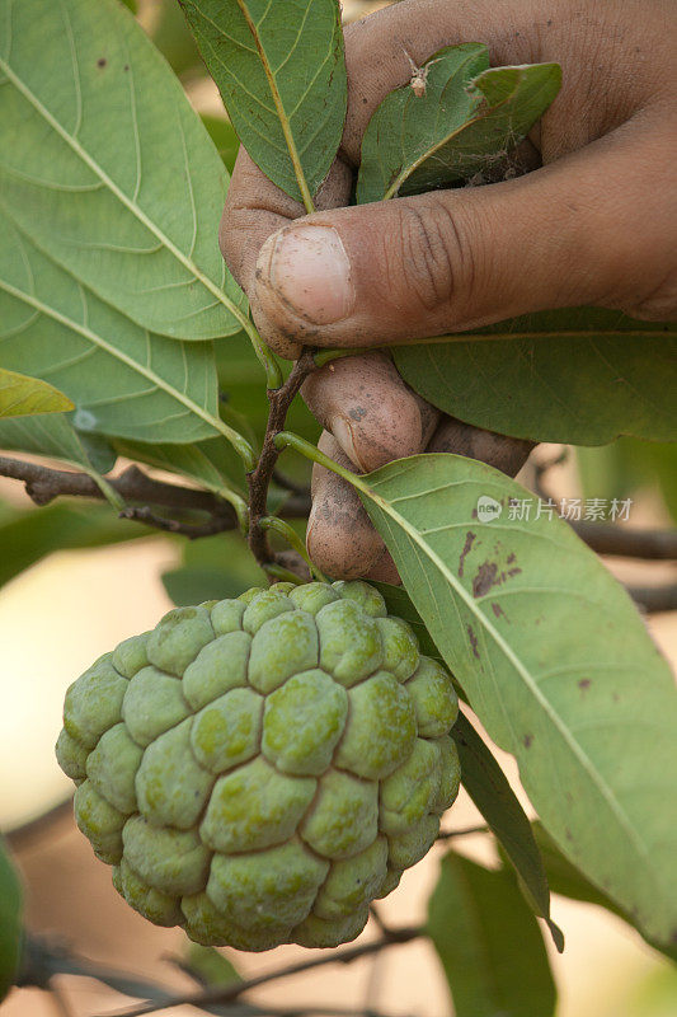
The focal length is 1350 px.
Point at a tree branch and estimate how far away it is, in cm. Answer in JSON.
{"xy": [273, 454], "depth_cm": 27.3}
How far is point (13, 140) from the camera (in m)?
0.294
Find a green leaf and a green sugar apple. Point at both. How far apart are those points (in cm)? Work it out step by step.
Green leaf: at (504, 819), depth ≈ 26.5 cm
Green sugar apple: at (262, 762), depth ≈ 23.2 cm
Offset in the image plane ≈ 4.9 cm
Depth offset = 26.5 − 23.2 = 3.3 cm
Straight-line distance = √(offset in the image plane² + depth offset²) = √(4.9² + 3.3²) = 5.9 cm
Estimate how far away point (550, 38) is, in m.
0.272
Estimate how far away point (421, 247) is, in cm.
25.7
